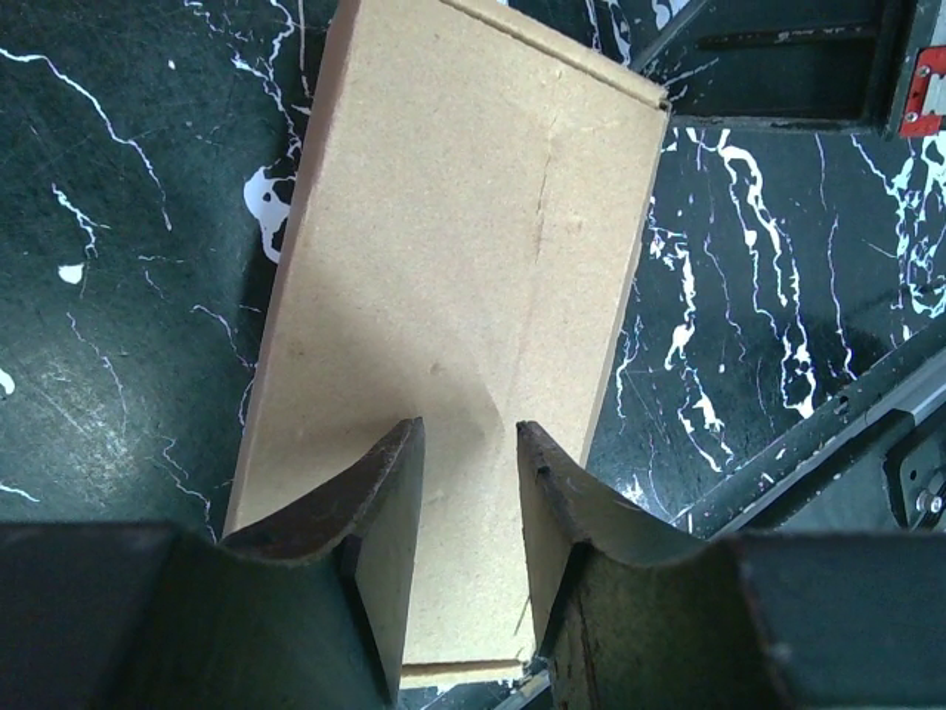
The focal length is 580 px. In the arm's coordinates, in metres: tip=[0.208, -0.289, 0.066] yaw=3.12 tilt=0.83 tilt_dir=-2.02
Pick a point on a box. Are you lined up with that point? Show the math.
Box: at (461, 247)
Where the gripper would land, going straight down: (457, 429)
Error right in the picture ≈ 0.000 m
Error up in the picture ≈ 0.047 m
Picture right, in the arm's axes = (cos(yaw), sin(yaw)) = (cos(3.12), sin(3.12)) = (-1.000, 0.022)
Picture up, in the arm's axes = (-sin(yaw), cos(yaw)) = (-0.022, -1.000)
Move = error right × picture right + error up × picture up = 0.000 × (-1.000, 0.022) + 0.047 × (-0.022, -1.000) = (-0.001, -0.047) m
Goal = tip + move = (0.208, -0.289) + (-0.001, -0.047) = (0.207, -0.336) m
Distance to move = √((-0.001)² + (-0.047)²) = 0.047 m
Lined up (within 0.02 m)? 0.047 ≥ 0.02, so no
